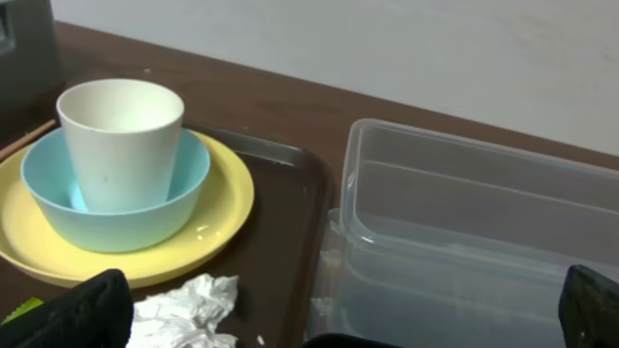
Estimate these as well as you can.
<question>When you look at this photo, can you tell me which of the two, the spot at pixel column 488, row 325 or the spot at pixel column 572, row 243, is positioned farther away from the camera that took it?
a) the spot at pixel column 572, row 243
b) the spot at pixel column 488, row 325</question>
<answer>a</answer>
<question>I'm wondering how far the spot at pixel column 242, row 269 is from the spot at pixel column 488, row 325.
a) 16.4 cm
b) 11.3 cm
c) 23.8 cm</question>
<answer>a</answer>
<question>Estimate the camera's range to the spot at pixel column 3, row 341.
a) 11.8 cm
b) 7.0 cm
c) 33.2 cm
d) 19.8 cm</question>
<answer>b</answer>
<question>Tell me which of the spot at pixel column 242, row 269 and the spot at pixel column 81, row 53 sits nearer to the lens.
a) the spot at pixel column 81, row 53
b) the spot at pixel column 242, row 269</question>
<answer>b</answer>
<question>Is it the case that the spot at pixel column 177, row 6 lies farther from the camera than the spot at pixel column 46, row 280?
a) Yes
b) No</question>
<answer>a</answer>
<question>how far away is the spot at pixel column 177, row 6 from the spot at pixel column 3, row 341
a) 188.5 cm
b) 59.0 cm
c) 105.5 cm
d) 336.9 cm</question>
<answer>b</answer>
